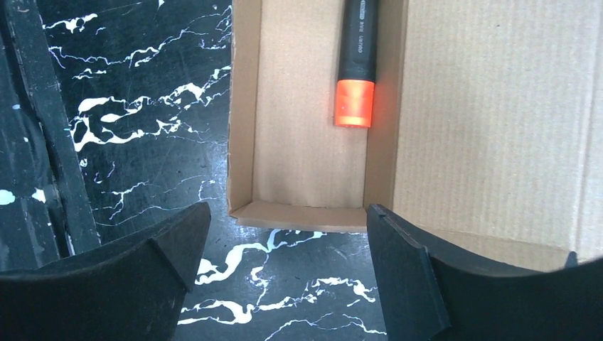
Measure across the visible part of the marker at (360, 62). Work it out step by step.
Real span ≈ 2.7 cm
Endpoints: (338, 61), (375, 64)
Apparent span = √((375 − 338)² + (64 − 61)²) = 37 px
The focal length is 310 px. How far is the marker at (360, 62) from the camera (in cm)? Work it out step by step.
Depth = focal length × real span / apparent span = 310 × 2.7 / 37 = 22.6 cm
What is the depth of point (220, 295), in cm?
25.1
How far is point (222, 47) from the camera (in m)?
0.240
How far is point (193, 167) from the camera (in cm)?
24.5
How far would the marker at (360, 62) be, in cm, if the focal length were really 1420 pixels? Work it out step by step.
Depth = focal length × real span / apparent span = 1420 × 2.7 / 37 = 103.6 cm
